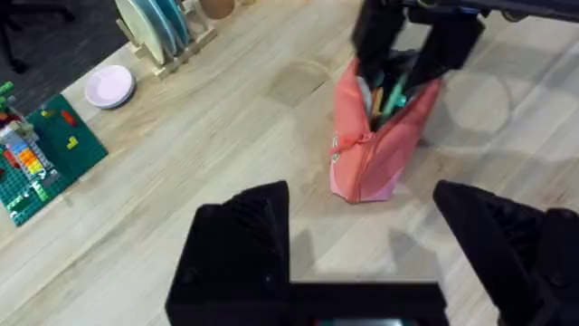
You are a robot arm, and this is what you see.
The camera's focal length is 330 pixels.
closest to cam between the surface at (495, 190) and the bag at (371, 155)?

the bag at (371, 155)

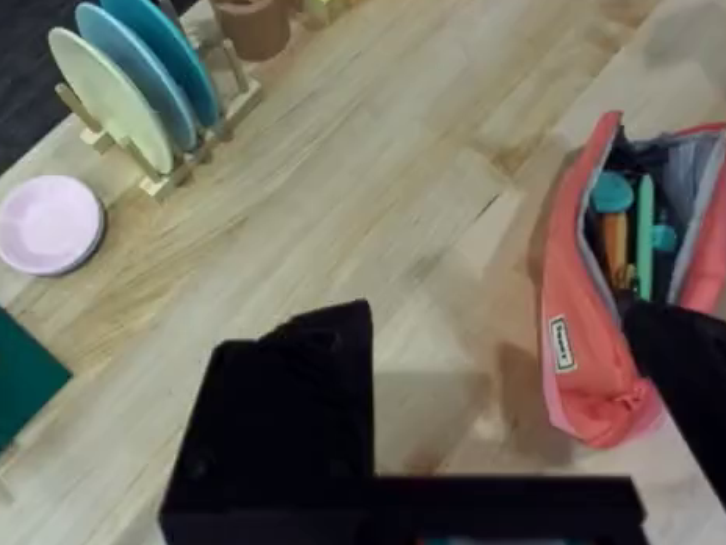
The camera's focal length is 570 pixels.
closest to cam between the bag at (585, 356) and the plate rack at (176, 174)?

the bag

